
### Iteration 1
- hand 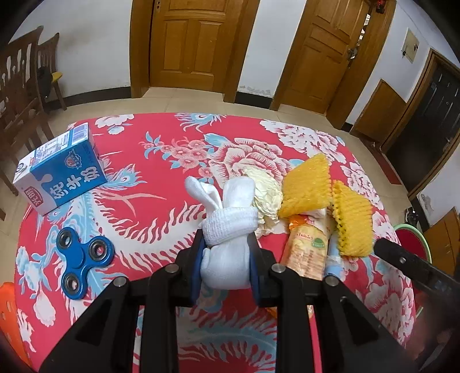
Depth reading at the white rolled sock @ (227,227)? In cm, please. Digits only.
9.6

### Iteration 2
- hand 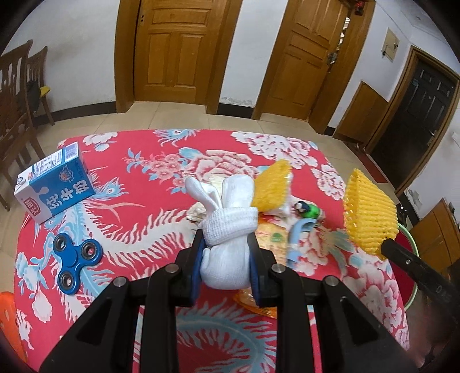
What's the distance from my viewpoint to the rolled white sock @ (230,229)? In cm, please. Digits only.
9.7
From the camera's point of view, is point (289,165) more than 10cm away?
yes
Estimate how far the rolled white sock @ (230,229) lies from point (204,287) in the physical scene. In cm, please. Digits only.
8.9
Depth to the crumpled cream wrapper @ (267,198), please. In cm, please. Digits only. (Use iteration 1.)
14.5
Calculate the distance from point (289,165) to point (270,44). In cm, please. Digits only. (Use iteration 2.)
151.6
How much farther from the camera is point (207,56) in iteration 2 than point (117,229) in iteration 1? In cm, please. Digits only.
113.0
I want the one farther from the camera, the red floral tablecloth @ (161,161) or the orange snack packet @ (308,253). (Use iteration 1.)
red floral tablecloth
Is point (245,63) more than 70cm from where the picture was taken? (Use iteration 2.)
yes
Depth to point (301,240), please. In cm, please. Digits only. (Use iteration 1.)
14.5
